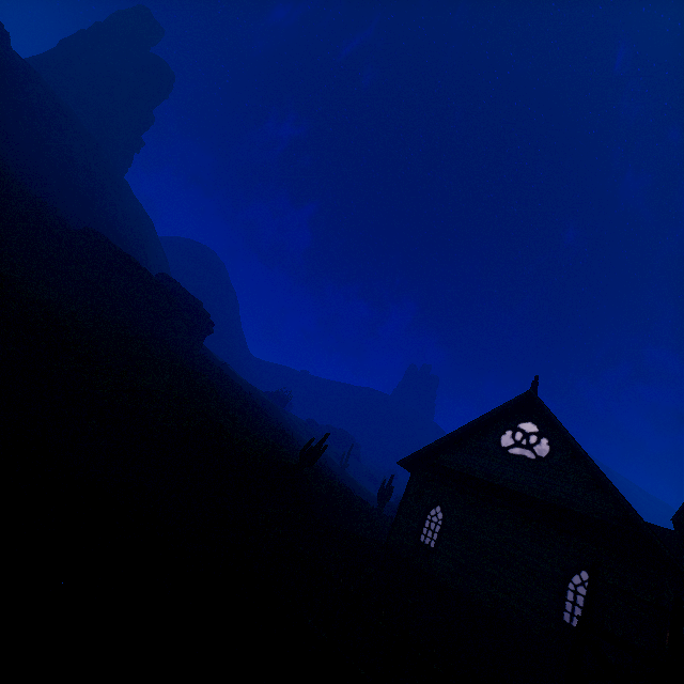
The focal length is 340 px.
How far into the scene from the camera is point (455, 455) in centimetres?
1767

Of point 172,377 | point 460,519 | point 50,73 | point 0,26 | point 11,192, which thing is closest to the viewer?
point 460,519

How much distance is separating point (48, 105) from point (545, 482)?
221 feet

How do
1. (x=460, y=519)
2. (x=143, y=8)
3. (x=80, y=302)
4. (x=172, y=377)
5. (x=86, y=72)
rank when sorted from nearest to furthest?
(x=460, y=519)
(x=172, y=377)
(x=80, y=302)
(x=86, y=72)
(x=143, y=8)

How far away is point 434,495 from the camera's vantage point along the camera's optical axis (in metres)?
17.2

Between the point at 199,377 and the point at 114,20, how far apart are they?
74.6m

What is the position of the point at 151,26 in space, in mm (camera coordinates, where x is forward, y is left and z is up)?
(65562, 36572, 60543)

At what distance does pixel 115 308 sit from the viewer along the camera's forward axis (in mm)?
26328

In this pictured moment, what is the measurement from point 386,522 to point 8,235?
34.0 m

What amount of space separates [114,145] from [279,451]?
215 feet

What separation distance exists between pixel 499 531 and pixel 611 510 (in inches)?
166

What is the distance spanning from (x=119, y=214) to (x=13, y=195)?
2914cm

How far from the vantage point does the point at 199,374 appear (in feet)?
88.6

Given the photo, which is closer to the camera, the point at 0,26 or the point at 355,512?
the point at 355,512

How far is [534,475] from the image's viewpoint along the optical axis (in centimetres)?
1499

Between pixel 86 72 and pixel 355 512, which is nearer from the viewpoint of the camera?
pixel 355 512

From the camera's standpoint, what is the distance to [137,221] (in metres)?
58.5

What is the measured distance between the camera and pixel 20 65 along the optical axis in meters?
42.2

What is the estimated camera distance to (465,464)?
17109 millimetres

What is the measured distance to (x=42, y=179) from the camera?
128ft

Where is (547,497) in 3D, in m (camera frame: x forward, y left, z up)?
(14.23, -8.56, -6.47)

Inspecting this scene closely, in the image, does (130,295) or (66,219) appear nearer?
(130,295)

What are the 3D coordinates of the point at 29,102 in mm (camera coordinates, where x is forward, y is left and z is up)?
(42250, 38619, 29641)
